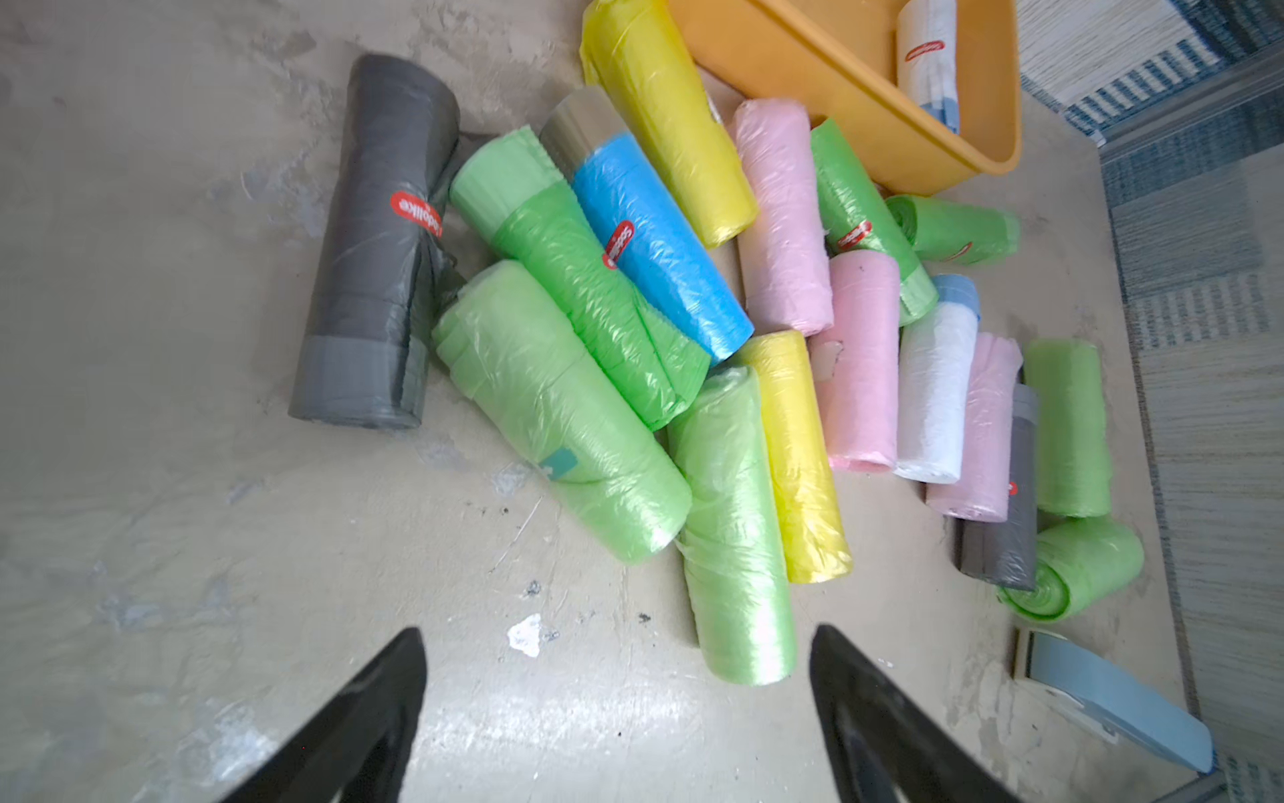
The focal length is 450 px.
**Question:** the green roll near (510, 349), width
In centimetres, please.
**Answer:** 4.9

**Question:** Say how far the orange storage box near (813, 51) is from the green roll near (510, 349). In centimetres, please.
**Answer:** 24.8

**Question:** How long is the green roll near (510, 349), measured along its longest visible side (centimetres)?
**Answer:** 13.3

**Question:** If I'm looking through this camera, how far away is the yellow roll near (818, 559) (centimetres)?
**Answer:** 23.8

